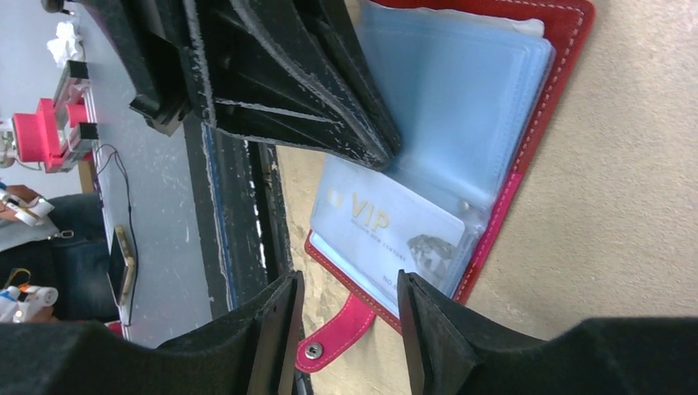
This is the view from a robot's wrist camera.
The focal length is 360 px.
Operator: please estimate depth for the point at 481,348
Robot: 6.6 centimetres
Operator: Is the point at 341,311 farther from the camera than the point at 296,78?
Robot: yes
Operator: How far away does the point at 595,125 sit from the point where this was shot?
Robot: 11.9 centimetres
